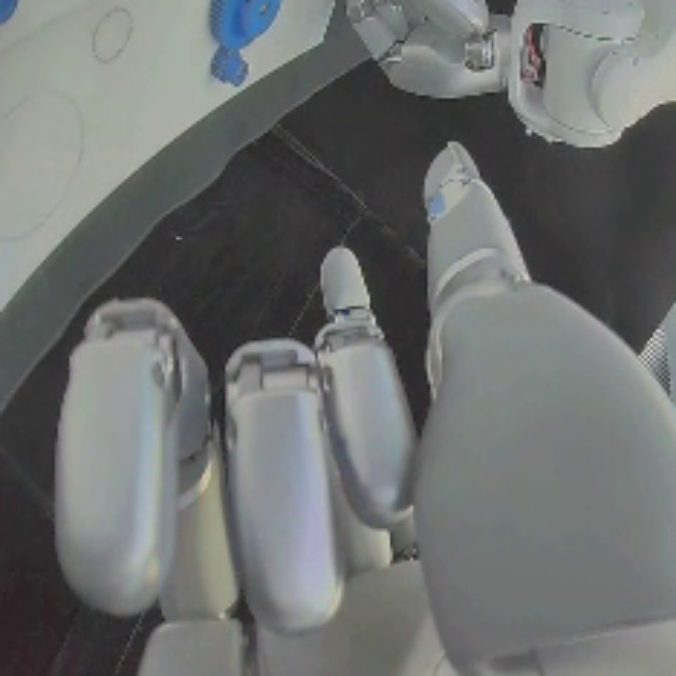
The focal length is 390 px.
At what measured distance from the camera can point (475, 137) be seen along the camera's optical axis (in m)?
0.949

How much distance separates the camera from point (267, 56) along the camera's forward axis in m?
0.320

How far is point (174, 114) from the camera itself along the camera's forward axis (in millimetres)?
257

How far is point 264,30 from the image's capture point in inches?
9.87

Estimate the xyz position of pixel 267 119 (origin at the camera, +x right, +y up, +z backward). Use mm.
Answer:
(-85, 187, -408)

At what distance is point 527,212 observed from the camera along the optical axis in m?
0.995

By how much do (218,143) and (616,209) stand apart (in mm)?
1086

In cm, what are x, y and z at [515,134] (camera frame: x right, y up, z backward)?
(45.4, 44.4, -90.7)

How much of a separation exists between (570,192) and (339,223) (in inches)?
26.41

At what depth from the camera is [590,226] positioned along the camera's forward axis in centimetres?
95.4

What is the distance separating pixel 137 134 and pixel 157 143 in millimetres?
27

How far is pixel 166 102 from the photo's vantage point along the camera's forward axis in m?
0.240

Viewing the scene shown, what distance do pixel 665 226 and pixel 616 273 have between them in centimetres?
20.4

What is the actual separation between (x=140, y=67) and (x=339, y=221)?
3.035 feet

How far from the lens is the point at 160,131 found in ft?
0.833

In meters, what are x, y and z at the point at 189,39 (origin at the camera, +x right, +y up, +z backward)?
(-0.104, 0.147, -0.219)

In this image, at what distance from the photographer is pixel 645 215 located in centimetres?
88.5
